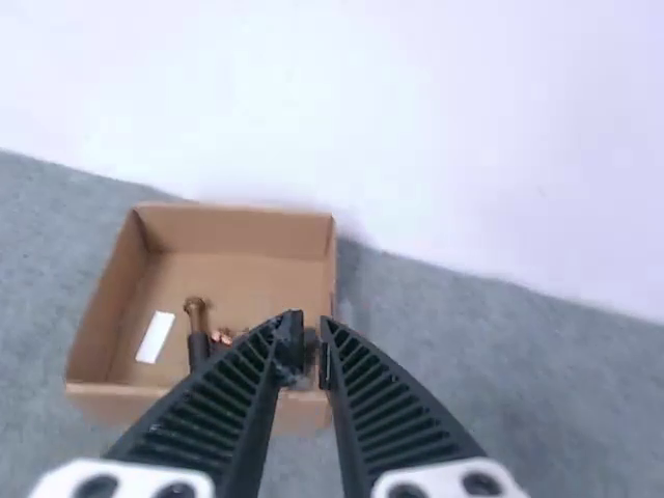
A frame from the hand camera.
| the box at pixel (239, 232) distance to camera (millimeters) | 470 |
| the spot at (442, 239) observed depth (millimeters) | 483 |
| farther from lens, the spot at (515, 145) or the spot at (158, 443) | spot at (515, 145) |
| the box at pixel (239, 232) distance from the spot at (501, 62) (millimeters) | 281 |
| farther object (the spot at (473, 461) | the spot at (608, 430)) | spot at (608, 430) |
